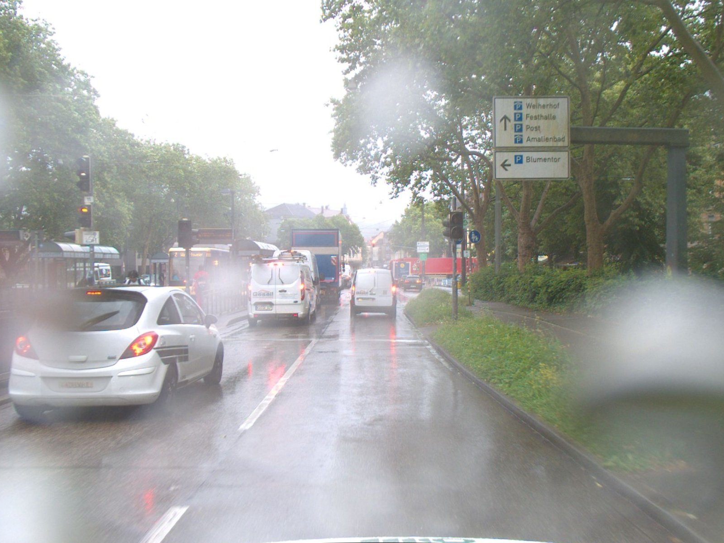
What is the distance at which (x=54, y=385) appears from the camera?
7605 mm

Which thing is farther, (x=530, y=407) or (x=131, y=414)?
(x=530, y=407)

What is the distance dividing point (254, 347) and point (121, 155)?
183ft

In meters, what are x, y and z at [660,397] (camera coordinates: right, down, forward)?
(3.66, 1.48, 8.90)

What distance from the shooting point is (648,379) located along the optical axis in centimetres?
1030

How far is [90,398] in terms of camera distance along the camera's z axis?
7516 millimetres

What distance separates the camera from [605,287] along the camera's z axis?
21196mm

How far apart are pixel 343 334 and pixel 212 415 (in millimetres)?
30175

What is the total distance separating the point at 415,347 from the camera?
17.5m

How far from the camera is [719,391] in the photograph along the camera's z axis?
9180 millimetres

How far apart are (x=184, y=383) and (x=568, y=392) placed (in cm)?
444

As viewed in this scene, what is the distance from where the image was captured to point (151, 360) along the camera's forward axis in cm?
776

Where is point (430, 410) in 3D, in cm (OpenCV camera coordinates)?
(85, 165, 909)

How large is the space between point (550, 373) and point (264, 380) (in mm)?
14407

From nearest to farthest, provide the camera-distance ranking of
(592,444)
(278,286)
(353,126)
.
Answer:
(592,444) → (278,286) → (353,126)

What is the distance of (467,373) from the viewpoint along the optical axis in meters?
12.3

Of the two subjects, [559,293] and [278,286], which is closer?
[278,286]

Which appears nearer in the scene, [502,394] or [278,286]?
[502,394]

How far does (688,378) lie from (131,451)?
24.5ft

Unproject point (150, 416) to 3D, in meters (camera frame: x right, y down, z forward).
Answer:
(-2.22, 1.44, 7.71)

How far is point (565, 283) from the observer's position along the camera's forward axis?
81.6 ft

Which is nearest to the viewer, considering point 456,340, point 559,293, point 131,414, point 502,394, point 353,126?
point 131,414

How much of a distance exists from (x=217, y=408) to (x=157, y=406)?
167 centimetres
